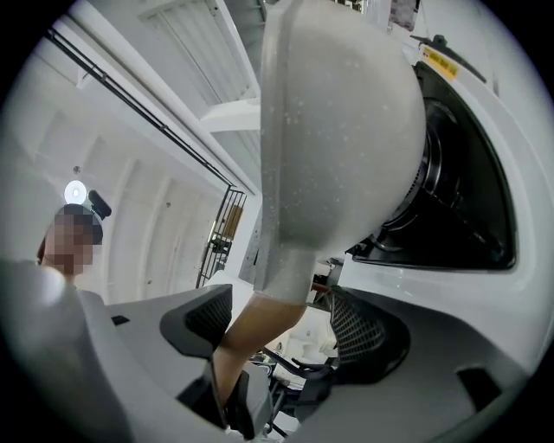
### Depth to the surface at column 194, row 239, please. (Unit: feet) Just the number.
16.6

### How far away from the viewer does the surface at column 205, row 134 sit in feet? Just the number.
4.5

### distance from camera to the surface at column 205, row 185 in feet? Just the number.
13.0

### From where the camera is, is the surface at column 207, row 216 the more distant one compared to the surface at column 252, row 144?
Yes.

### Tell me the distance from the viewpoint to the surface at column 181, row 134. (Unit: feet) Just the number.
4.1

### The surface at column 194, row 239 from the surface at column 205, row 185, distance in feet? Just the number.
8.3

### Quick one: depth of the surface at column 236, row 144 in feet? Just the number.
6.2

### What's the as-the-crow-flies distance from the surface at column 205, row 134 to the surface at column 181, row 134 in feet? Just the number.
1.0

